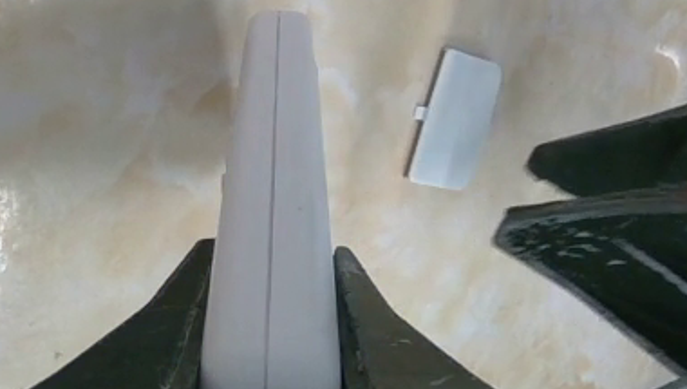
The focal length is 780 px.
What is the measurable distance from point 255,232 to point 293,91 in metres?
0.047

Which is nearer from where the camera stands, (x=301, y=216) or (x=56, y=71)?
(x=301, y=216)

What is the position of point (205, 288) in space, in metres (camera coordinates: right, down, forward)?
(-0.022, 0.015, 0.121)

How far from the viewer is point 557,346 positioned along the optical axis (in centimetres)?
42.5

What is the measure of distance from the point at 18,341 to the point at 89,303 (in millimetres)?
20

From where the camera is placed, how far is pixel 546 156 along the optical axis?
29.4cm

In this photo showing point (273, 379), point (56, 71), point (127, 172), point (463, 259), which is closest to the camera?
point (273, 379)

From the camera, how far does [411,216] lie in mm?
294

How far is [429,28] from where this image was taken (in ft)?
0.880

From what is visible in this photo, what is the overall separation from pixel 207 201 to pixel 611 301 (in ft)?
0.412

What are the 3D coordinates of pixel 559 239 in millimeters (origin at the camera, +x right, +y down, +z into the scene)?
(65, 13, 244)

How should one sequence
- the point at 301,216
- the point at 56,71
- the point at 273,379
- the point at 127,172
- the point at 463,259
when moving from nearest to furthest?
1. the point at 273,379
2. the point at 301,216
3. the point at 56,71
4. the point at 127,172
5. the point at 463,259

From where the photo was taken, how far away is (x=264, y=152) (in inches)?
4.98

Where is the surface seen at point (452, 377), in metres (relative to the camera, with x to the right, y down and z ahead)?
(0.013, 0.021, 0.094)

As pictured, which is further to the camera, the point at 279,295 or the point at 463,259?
the point at 463,259

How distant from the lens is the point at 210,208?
8.77 inches

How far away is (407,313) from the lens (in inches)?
12.33

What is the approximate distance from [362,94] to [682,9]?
23.3 cm

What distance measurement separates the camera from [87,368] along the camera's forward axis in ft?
0.292

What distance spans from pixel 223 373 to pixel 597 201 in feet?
0.572

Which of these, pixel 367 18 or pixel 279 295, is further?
pixel 367 18

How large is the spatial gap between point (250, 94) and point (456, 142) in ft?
0.540

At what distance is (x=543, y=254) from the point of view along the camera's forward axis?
0.815 feet
